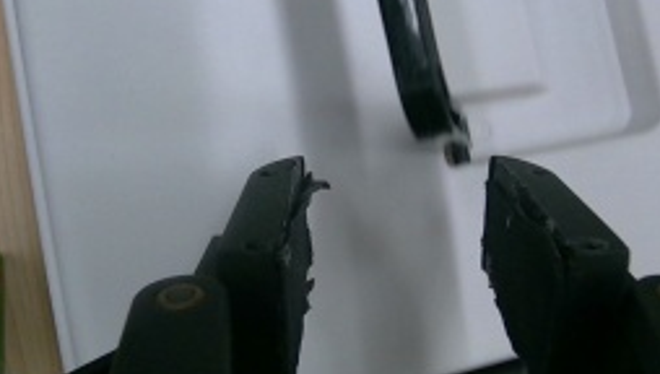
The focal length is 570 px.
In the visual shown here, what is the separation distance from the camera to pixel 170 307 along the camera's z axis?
0.069 metres

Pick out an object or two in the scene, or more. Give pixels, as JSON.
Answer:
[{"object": "handle", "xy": [401, 6]}]

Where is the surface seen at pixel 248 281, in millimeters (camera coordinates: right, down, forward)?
(-11, 12, 74)

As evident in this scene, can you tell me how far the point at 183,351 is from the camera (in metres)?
0.062

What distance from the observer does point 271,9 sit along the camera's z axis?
16.4 centimetres

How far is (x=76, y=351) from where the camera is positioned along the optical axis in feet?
0.457

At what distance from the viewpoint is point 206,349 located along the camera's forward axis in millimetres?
62

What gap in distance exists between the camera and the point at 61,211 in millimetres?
142

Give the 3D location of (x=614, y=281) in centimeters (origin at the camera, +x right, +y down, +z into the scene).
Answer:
(3.6, 1.2, 7.0)

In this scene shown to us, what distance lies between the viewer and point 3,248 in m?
0.242

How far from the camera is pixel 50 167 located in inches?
5.62
